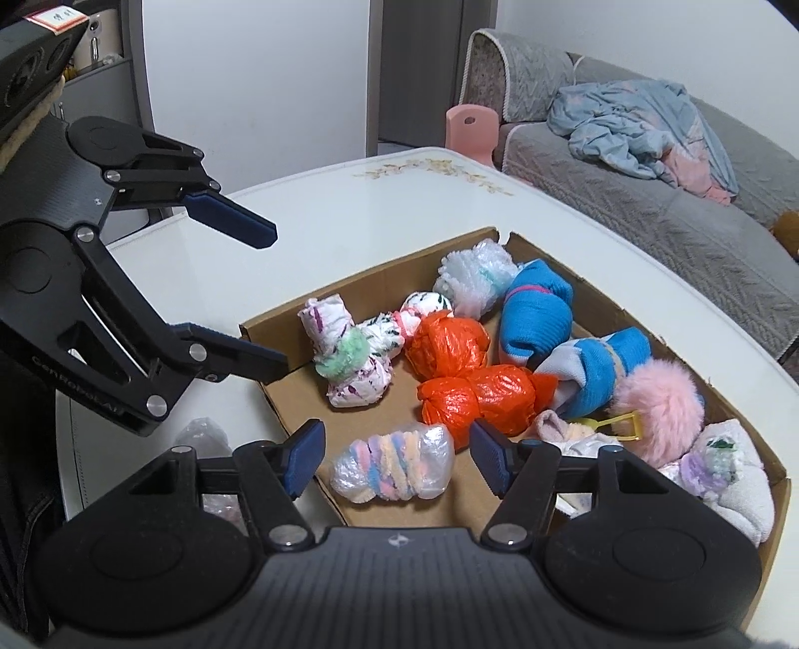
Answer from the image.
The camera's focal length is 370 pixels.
Q: Working leftmost-first in the camera view, which should be grasped before the other, the green scrunchie or the pink pompom? Return JSON.
A: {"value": "the green scrunchie"}
Q: Measuring each object's horizontal distance from the right edge of the image, which is closer, the green scrunchie or the bubble-wrap roll? Return JSON.
A: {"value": "the bubble-wrap roll"}
Q: Which way would you flick the pink pompom, left or right from the camera's view, to widen its gap to the bubble-wrap roll? Return JSON.
A: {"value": "right"}
